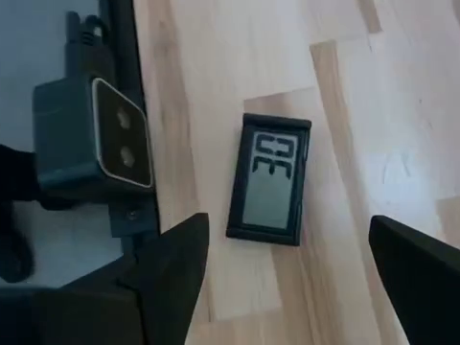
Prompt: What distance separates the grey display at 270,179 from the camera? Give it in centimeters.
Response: About 15.9 centimetres.

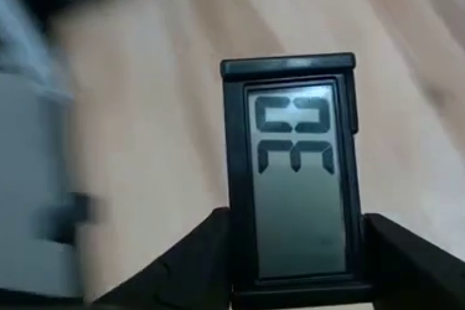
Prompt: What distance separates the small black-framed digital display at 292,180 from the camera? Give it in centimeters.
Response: About 10.4 centimetres.

